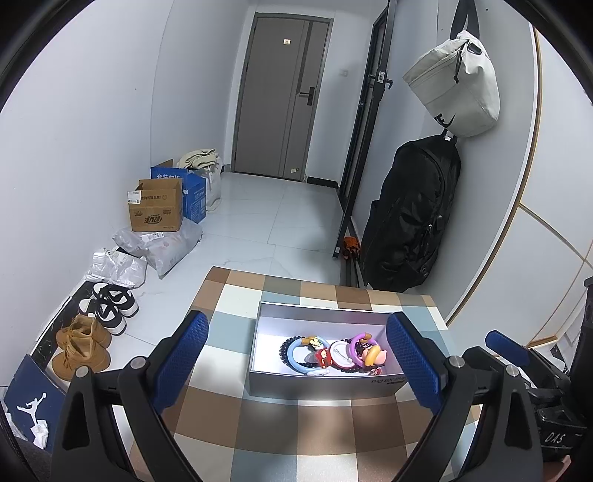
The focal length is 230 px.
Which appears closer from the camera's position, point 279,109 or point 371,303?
point 371,303

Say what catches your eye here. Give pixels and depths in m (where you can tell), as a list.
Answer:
- light blue ring (295, 356)
- purple ring (358, 343)
- grey door (284, 100): 1.976 m
- table (259, 419): 0.192 m
- black backpack (411, 218): 0.488 m
- pale bag (454, 85)

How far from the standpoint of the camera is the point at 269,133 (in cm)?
218.9

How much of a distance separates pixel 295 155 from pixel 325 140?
0.369 metres

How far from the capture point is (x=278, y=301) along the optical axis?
0.354m

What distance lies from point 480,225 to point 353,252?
83.7cm

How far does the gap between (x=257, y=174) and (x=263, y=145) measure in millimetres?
346

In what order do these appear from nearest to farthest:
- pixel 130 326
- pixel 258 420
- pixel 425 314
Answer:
pixel 258 420
pixel 425 314
pixel 130 326

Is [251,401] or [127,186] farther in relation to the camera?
[127,186]

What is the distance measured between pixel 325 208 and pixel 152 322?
5.125ft

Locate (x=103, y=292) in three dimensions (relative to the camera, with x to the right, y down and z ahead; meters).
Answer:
(-0.759, 0.155, 0.653)

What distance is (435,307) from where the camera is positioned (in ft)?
1.267

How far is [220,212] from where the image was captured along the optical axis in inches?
59.69

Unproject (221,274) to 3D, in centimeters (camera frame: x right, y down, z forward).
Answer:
(-12.8, 3.7, 38.1)

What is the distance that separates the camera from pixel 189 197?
113.6cm

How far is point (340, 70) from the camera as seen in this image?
1748mm

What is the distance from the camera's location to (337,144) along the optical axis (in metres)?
2.211

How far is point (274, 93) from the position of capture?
6.368ft
